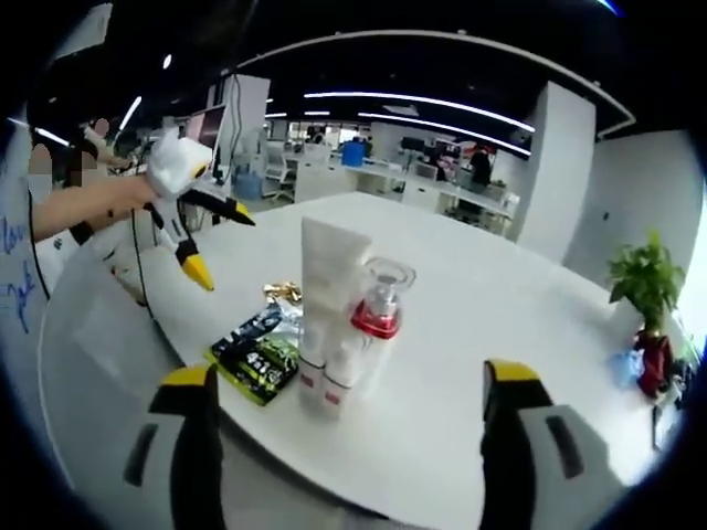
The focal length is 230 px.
> Depth estimate for the surface at [220, 172], please. Answer in metres. Round it.
0.68 meters.
> What's the depth of the surface at [305, 222] in this frame, in metres? Round it.
0.18 meters.
> Depth estimate for the surface at [192, 248], please. Answer in metres. Round it.
0.23 meters.
> Please determine how far apart the surface at [429, 235] and the surface at [192, 248] are. Answer in metres. Round it.
0.72 meters.
> Range to the surface at [305, 191], in metres? Round it.
2.99 meters.
